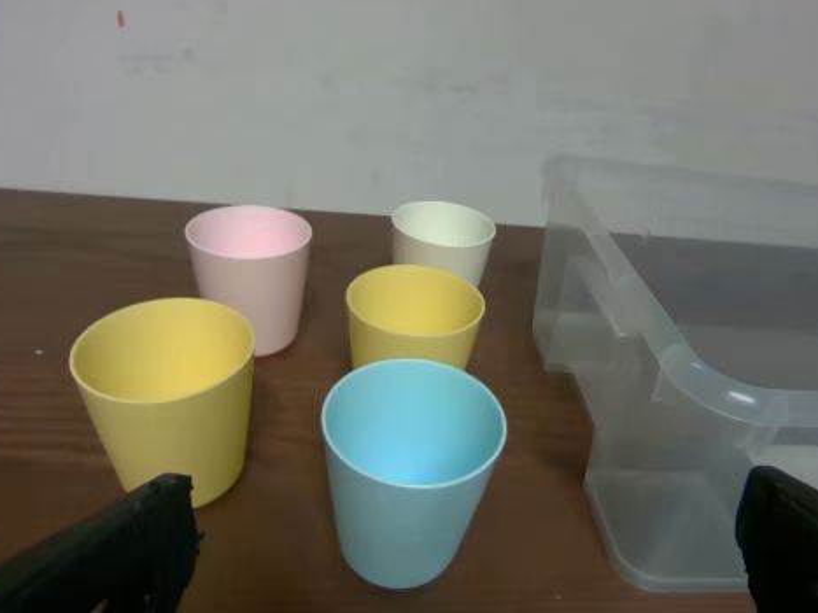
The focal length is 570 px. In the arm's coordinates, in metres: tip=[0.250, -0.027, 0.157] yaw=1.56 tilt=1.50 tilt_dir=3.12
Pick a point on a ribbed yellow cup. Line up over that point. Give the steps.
Ribbed yellow cup: at (162, 358)
Going straight down, the gripper lands: below the image
Offset right in the image ≈ -0.133 m
Offset up in the image ≈ 0.170 m
Image right, in the arm's axes = (cos(yaw), sin(yaw)) = (cos(1.56), sin(1.56)) = (0.011, 1.000)
Image up, in the arm's axes = (-sin(yaw), cos(yaw)) = (-1.000, 0.011)
Move = offset right × image right + offset up × image up = -0.133 × (0.011, 1.000) + 0.170 × (-1.000, 0.011) = (-0.171, -0.131) m
New position = tip + move = (0.250, -0.027) + (-0.171, -0.131) = (0.079, -0.158) m
Distance to move = √((-0.171)² + (-0.131)²) = 0.215 m
Lined up to begin with (within 0.02 m)? 0.215 ≥ 0.02, so no
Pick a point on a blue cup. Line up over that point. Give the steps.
Blue cup: at (414, 419)
Going straight down, the gripper lands: below the image
Offset right in the image ≈ -0.001 m
Offset up in the image ≈ 0.144 m
Image right, in the arm's axes = (cos(yaw), sin(yaw)) = (cos(1.56), sin(1.56)) = (0.011, 1.000)
Image up, in the arm's axes = (-sin(yaw), cos(yaw)) = (-1.000, 0.011)
Move = offset right × image right + offset up × image up = -0.001 × (0.011, 1.000) + 0.144 × (-1.000, 0.011) = (-0.144, 0.001) m
New position = tip + move = (0.250, -0.027) + (-0.144, 0.001) = (0.106, -0.026) m
Distance to move = √((-0.144)² + 0.001²) = 0.144 m
Lined up to begin with (within 0.02 m)? 0.144 ≥ 0.02, so no
